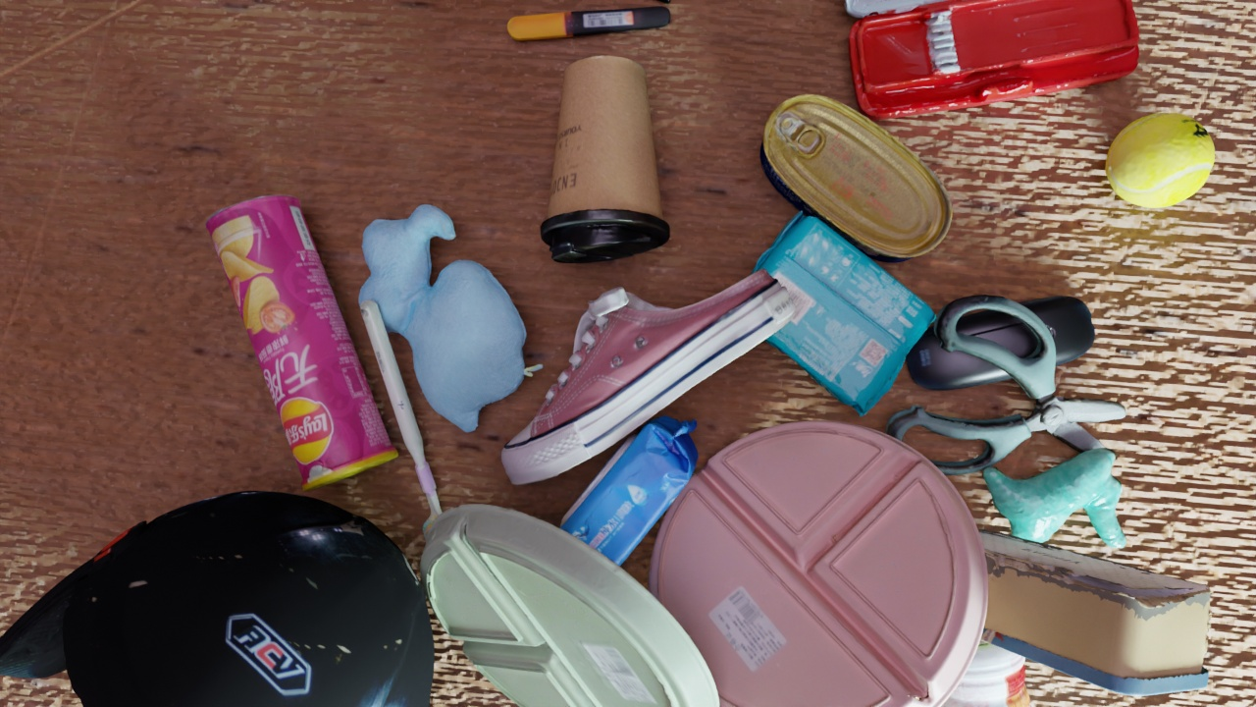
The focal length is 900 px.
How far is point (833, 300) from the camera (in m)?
0.625
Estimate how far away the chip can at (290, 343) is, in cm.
66.8
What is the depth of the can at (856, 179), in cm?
65.0
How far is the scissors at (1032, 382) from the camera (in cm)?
63.6
